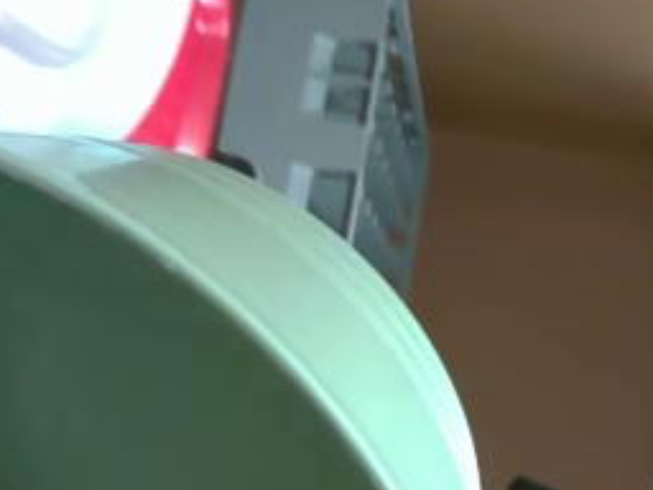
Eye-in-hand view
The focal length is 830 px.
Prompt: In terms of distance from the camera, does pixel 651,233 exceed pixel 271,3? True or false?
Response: True.

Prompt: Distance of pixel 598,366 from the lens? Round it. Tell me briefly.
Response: Maybe 106 cm.

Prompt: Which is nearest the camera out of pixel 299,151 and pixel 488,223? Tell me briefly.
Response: Pixel 299,151 is nearer.

